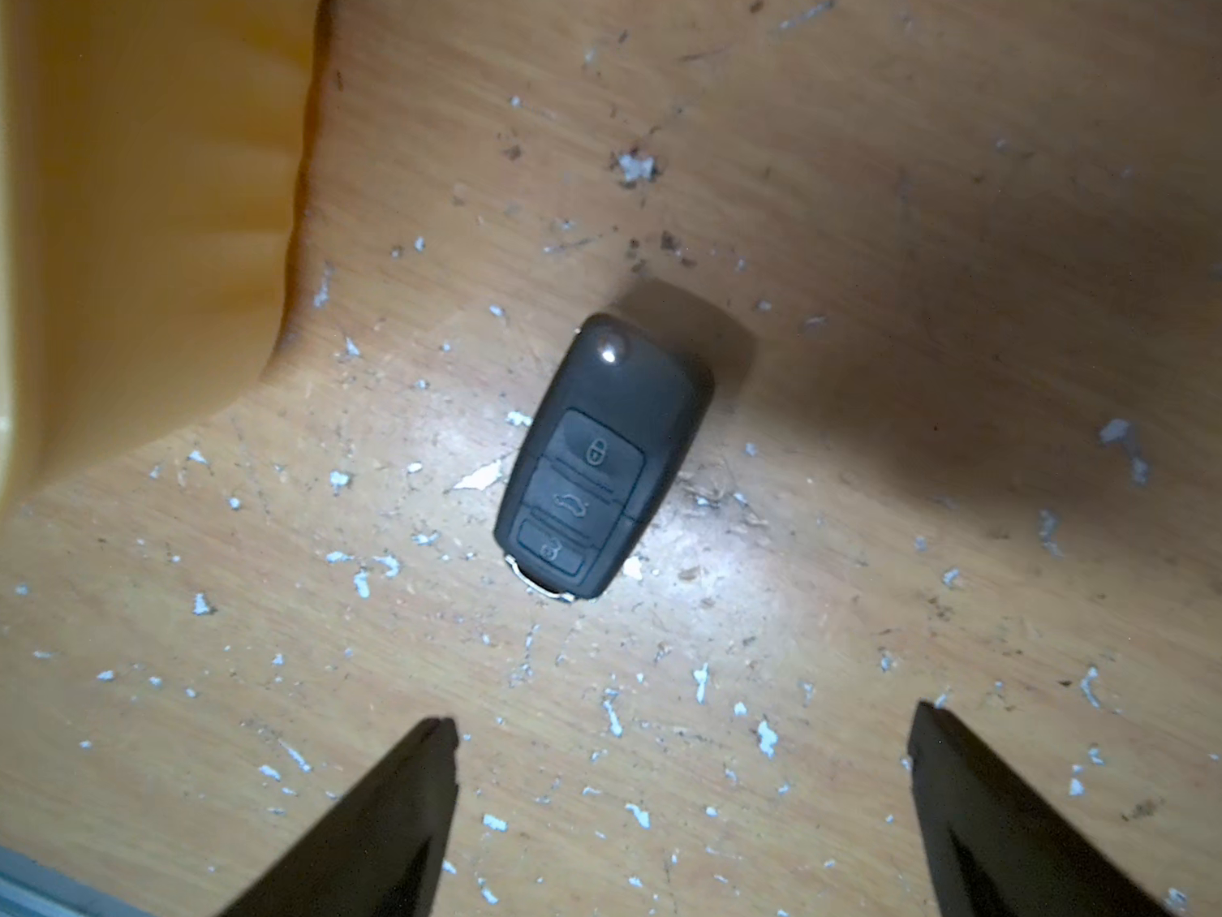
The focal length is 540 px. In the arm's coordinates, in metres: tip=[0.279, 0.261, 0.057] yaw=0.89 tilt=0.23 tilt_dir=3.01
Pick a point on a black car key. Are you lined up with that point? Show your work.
Black car key: at (602, 458)
Where the gripper would land: (696, 586)
Error right in the image ≈ -0.019 m
Error up in the image ≈ 0.038 m
Image right, in the arm's axes = (cos(yaw), sin(yaw)) = (cos(0.89), sin(0.89)) = (0.629, 0.777)
Image up, in the arm's axes = (-sin(yaw), cos(yaw)) = (-0.777, 0.629)
Move = error right * image right + error up * image up = -0.019 * (0.629, 0.777) + 0.038 * (-0.777, 0.629) = (-0.041, 0.009) m
Goal = tip + move = (0.279, 0.261) + (-0.041, 0.009) = (0.238, 0.270) m
Distance to move = sqrt((-0.041)^2 + 0.009^2) = 0.042 m
Lined up (within 0.02 m)? 0.042 >= 0.02, so no
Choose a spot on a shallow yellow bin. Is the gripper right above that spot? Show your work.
Shallow yellow bin: at (135, 203)
Where the gripper would land: (696, 586)
Error right in the image ≈ -0.082 m
Error up in the image ≈ 0.083 m
Image right, in the arm's axes = (cos(yaw), sin(yaw)) = (cos(0.89), sin(0.89)) = (0.629, 0.777)
Image up, in the arm's axes = (-sin(yaw), cos(yaw)) = (-0.777, 0.629)
Move = error right * image right + error up * image up = -0.082 * (0.629, 0.777) + 0.083 * (-0.777, 0.629) = (-0.116, -0.012) m
Goal = tip + move = (0.279, 0.261) + (-0.116, -0.012) = (0.163, 0.249) m
Distance to move = sqrt((-0.116)^2 + (-0.012)^2) = 0.117 m
Lined up (within 0.02 m)? 0.117 >= 0.02, so no
